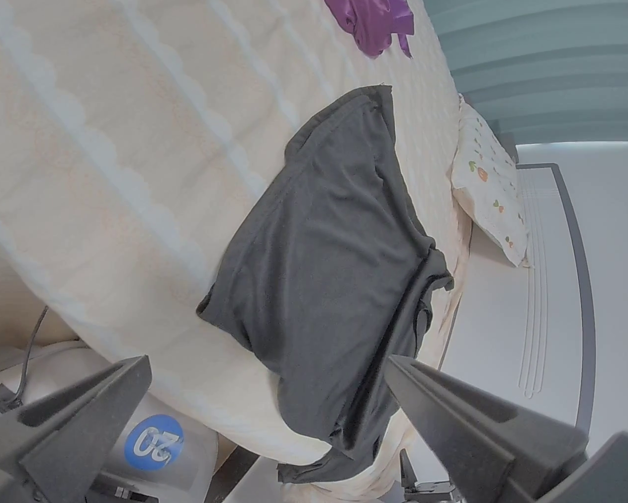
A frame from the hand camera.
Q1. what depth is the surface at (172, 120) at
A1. The depth is 13.4 cm.

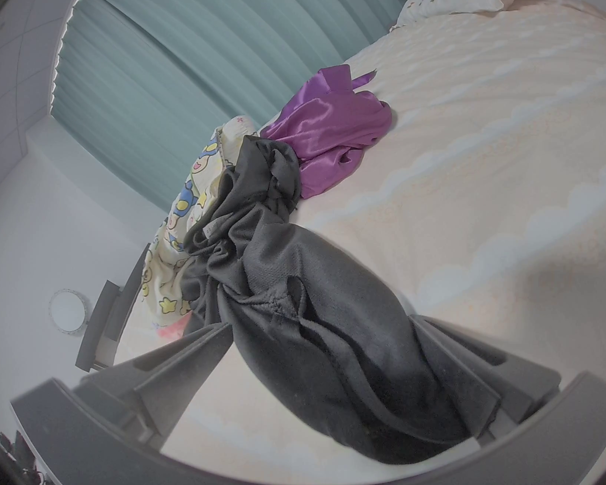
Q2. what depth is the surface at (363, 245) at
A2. The depth is 11.0 cm.

